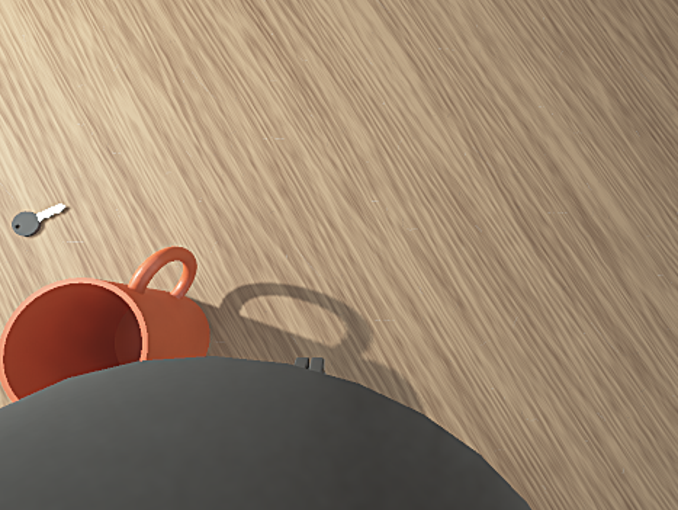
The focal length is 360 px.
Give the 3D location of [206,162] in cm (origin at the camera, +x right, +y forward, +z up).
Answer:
(-12.1, 33.4, 8.5)

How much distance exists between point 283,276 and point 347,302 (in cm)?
6.1

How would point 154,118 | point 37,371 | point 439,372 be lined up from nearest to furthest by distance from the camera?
point 37,371
point 439,372
point 154,118

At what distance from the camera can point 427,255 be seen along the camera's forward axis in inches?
12.79

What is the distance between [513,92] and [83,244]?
0.427 metres

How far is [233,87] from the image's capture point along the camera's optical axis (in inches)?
13.71

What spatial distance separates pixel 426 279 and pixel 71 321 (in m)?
0.271

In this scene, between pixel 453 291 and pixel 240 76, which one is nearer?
pixel 453 291

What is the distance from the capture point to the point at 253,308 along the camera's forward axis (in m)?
0.312

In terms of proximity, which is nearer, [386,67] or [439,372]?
[439,372]

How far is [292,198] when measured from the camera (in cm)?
33.1

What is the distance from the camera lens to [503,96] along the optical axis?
0.356m

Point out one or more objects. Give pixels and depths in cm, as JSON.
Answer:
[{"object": "mug", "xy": [100, 327], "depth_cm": 28.0}, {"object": "key", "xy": [34, 220], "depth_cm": 31.6}]

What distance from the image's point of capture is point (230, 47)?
14.00 inches

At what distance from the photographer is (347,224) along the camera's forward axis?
0.328m

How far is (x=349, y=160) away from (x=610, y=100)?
0.274 m

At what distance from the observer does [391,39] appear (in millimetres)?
363

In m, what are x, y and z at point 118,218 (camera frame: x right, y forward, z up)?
(-0.195, 0.322, 0.031)
